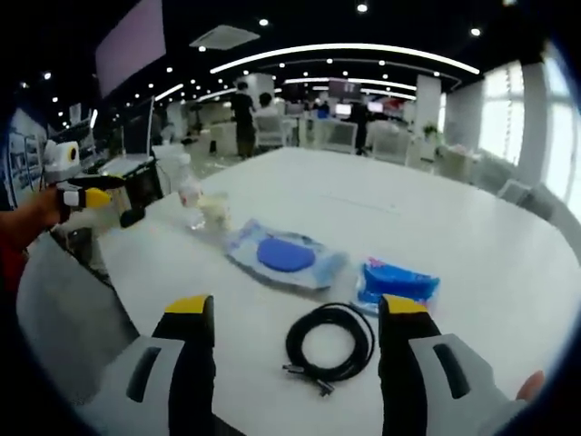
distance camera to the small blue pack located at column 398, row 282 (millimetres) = 242
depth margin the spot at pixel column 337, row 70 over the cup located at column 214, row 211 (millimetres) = 4561
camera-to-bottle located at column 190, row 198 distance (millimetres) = 382
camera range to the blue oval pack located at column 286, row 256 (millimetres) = 336
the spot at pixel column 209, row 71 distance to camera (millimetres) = 4117
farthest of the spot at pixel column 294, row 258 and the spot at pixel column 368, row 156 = spot at pixel column 368, row 156
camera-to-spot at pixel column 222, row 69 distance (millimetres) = 4212
